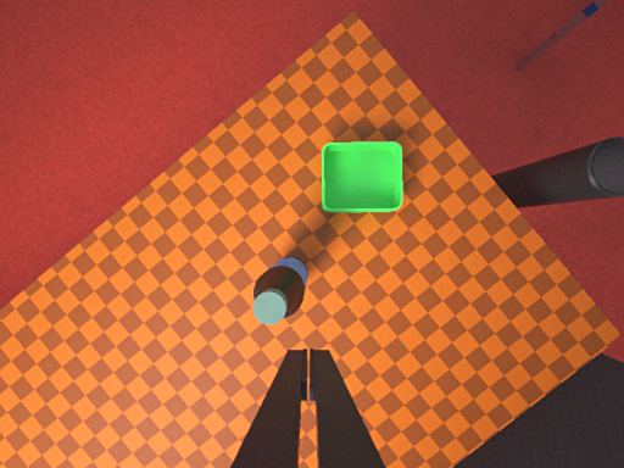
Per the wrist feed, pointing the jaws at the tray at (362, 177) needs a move up.
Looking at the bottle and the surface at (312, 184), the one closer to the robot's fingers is the bottle.
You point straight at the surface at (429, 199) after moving 19.2 cm right and 10.5 cm up.
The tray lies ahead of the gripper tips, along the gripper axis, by 28.3 cm.
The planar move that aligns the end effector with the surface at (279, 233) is 4.7 cm left and 5.0 cm up.
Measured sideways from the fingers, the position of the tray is 8.5 cm right.
